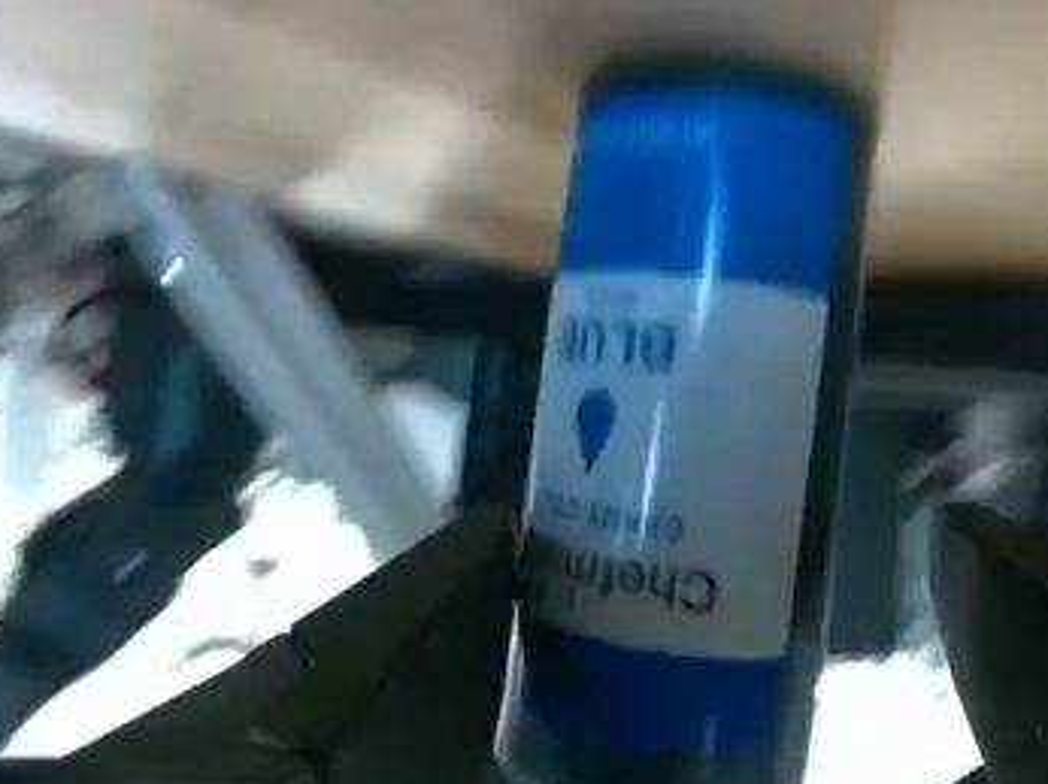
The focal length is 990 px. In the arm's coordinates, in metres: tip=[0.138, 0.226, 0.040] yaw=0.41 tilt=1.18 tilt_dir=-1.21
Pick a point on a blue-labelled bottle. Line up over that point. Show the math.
Blue-labelled bottle: pixel (701, 337)
Spot straight below the gripper: (806, 103)
Offset right in the image ~ -0.008 m
Offset up in the image ~ 0.011 m (measured in the arm's xy plane; from this camera angle, the point appears below the landing spot)
Image right, in the arm's axes = (cos(yaw), sin(yaw)) = (cos(0.41), sin(0.41)) = (0.917, 0.399)
Image up, in the arm's axes = (-sin(yaw), cos(yaw)) = (-0.399, 0.917)
Move = offset right * image right + offset up * image up = -0.008 * (0.917, 0.399) + 0.011 * (-0.399, 0.917) = (-0.012, 0.007) m
Target = tip + move = (0.138, 0.226) + (-0.012, 0.007) = (0.126, 0.233) m
Distance to move = sqrt((-0.012)**2 + 0.007**2) = 0.014 m
Already lined up (within 0.02 m)? 0.014 < 0.02, so yes
